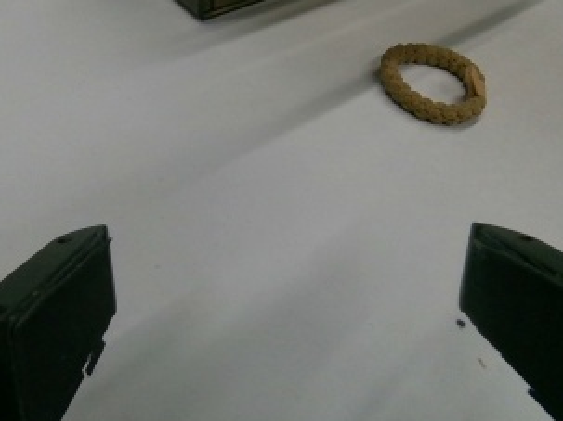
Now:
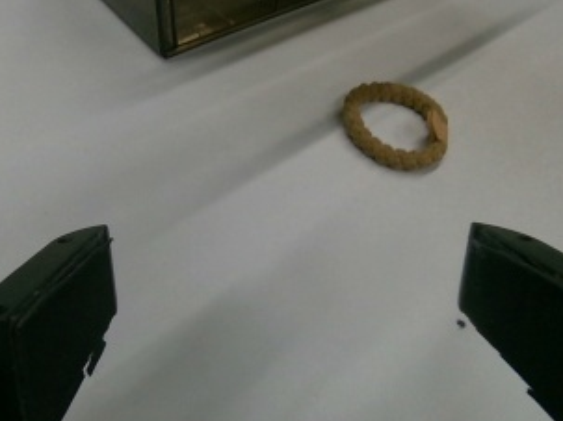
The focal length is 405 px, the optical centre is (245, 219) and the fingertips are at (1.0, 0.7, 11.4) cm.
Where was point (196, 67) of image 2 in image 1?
[233, 29]
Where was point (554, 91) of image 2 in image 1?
out of view
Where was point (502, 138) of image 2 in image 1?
[539, 97]
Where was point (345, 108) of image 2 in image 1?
[382, 66]
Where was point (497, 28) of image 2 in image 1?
[524, 2]
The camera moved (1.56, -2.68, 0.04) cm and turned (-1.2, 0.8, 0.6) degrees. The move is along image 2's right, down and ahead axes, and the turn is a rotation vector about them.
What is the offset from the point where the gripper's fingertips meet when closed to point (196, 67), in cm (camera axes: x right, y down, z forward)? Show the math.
Same point in image 1: (233, 29)
Lens distortion: small
Corrected for the turn = (233, 29) rotated by (1.2, -0.8, -0.6) degrees = (225, 19)
Parallax in y = 19 - 67 = -48 px
Pixels from centre = 19 - 219 = -200 px
Depth = (focal length × move down - pixels from centre × move ahead) / parallax = (405 × (-2.68) - (-200) × 0.04) / (-48) = (-1085.4 - (-8)) / (-48) = -1077.4 / (-48) = 22.4 cm
Right of the camera = (x - centre x) × depth / focal length = (196 - 245) × 22.4 / 405 = -2.7 cm
Down from the camera = (y - centre y) × depth / focal length = (67 - 219) × 22.4 / 405 = -8.4 cm
From the fingertips = (right, down, depth) - fingertips = (-2.7, -8.4, 22.4) - (1.0, 0.7, 11.4) = (-3.7, -9.1, 11.0) cm
Would closing now pinch that exact spot? no
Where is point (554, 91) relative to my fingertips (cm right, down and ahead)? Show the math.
Same point in image 1: out of view, so can't triangulate
Depth ≈ 23.4 cm
Right of the camera ≈ 18.1 cm
Down from the camera ≈ -7.5 cm
From the fingertips = (right, down, depth) - fingertips = (18.1, -7.5, 23.4) - (1.0, 0.7, 11.4) = (17.1, -8.2, 12.0) cm
Would closing now pinch that exact spot? no
